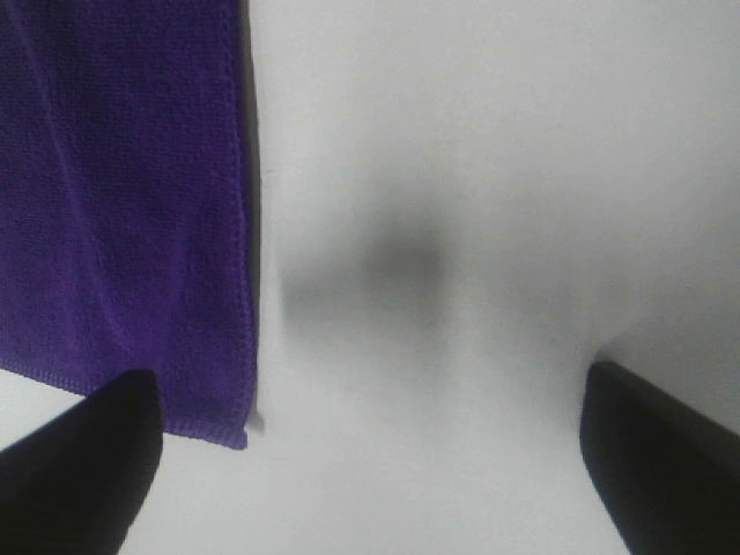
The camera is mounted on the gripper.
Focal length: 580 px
Operator: Range to point [23, 494]?
Robot: about 75 mm
Operator: What distance separates point [502, 315] from the camera?
Robot: about 124 mm
Operator: Between point [738, 416] and point [371, 316], which is nearer the lens?
Robot: point [738, 416]
Operator: Please compute the straight-line distance between point [371, 316] and point [385, 304].
Robot: about 5 mm
Operator: Estimate the camera's range to point [125, 246].
Robot: about 158 mm
Operator: What's the camera's distance to point [264, 93]?
Robot: about 129 mm
